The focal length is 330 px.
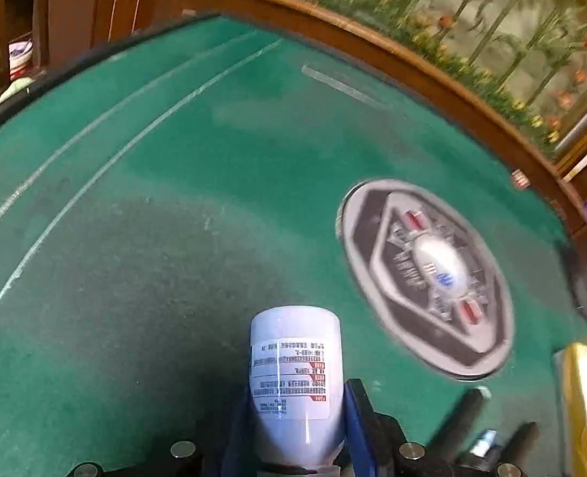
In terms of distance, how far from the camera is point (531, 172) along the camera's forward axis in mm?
1131

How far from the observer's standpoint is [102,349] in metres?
0.13

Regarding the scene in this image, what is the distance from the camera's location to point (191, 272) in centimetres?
17.0

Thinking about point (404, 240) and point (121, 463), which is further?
point (404, 240)

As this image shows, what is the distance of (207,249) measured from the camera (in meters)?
0.18

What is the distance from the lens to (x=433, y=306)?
0.22 metres

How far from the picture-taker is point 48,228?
0.15 metres

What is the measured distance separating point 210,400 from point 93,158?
178mm

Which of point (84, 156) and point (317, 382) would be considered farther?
point (84, 156)

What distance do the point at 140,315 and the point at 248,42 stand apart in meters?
0.44

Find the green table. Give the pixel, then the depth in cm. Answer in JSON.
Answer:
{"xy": [111, 252], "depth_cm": 16.0}

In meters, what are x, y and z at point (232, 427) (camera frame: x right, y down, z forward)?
(-0.018, 0.054, 0.083)

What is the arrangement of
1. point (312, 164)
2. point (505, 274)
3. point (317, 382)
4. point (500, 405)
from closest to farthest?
point (317, 382) < point (500, 405) < point (312, 164) < point (505, 274)

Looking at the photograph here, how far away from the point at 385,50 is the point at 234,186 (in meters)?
1.07

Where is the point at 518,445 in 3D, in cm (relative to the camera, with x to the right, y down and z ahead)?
(16.7, 14.1, 16.4)

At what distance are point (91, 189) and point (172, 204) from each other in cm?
5.6

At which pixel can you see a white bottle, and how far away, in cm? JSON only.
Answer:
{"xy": [294, 376], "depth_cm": 9.9}

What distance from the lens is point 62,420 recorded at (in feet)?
0.33

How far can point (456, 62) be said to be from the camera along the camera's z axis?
1020mm
